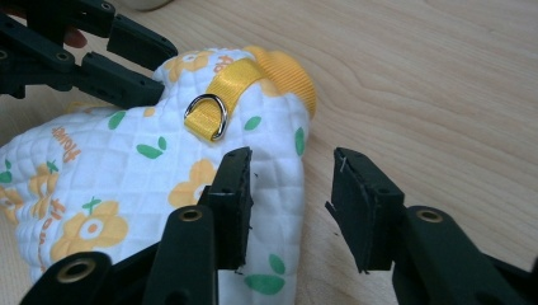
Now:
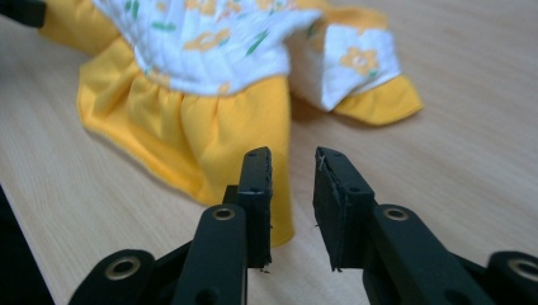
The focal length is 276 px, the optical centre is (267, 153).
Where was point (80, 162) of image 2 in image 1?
hidden
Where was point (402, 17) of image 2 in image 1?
[485, 23]
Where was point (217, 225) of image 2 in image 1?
on the gripper
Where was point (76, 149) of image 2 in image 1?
hidden
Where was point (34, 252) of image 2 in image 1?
out of view
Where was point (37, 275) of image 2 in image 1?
out of view
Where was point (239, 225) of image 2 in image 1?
on the gripper
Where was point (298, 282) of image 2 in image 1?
out of view
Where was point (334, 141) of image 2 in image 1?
hidden
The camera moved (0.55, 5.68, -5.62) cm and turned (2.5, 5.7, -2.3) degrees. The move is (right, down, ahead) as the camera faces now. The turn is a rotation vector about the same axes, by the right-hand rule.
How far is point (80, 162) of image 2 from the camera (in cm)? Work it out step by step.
Match in image 1: hidden, so can't triangulate
Estimated depth ≈ 19.3 cm
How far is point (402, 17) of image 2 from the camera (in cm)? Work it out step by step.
Match in image 1: (485, 23)
Lens distortion: small
Without the rotation = (485, 23) rotated by (-2.5, -5.7, 2.3) degrees = (444, 53)
Parallax in x = 444 - 402 = 42 px
Pixels from centre = 444 - 267 = 177 px
Depth = (focal length · move right - pixels from centre · move ahead) / parallax = (276 · 0.55 - 177 · (-5.62)) / 42 = (151.8 - (-994.74)) / 42 = 1146.54 / 42 = 27.3 cm
